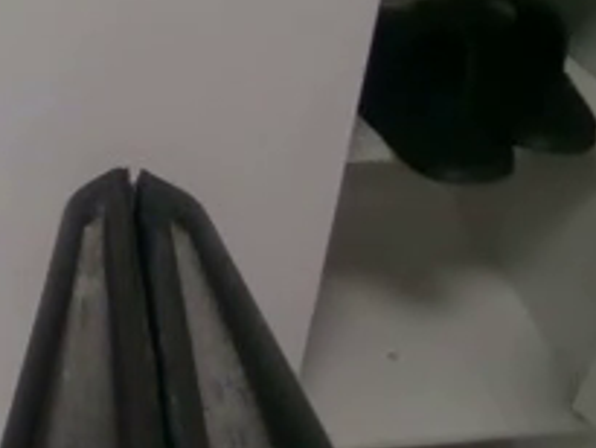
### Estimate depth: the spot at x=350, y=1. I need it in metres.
0.492

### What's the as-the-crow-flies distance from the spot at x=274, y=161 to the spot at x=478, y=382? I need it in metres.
0.333

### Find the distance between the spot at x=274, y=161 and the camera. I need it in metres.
0.534

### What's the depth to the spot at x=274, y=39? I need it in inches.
19.3

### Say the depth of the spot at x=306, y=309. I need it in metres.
0.604

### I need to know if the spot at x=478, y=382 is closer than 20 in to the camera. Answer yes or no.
No.

